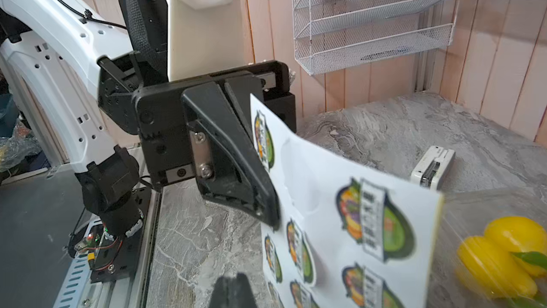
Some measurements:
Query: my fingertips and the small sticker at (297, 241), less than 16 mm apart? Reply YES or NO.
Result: NO
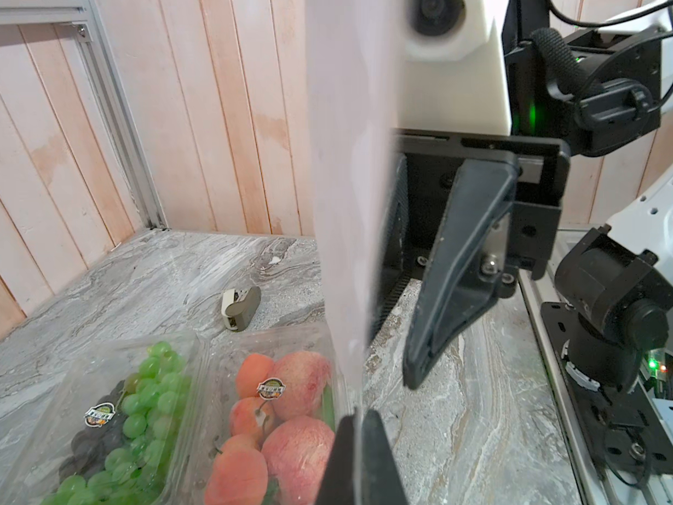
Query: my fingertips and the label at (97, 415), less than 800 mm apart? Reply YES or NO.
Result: YES
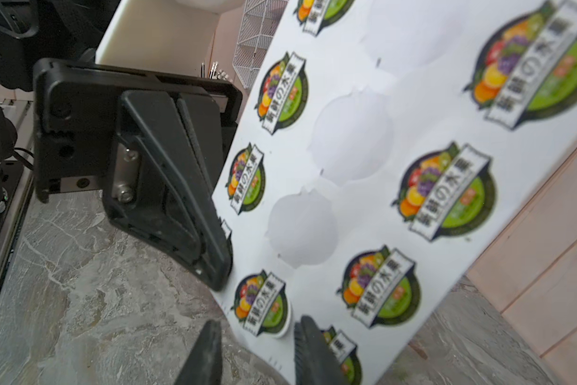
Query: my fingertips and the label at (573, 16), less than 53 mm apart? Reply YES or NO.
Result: NO
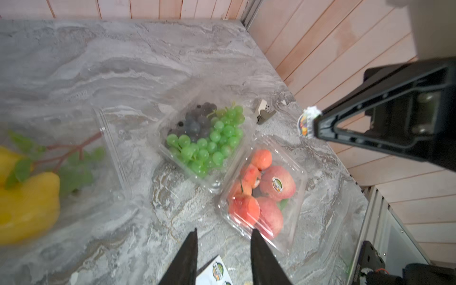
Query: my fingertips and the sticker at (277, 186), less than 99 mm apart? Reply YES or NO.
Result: NO
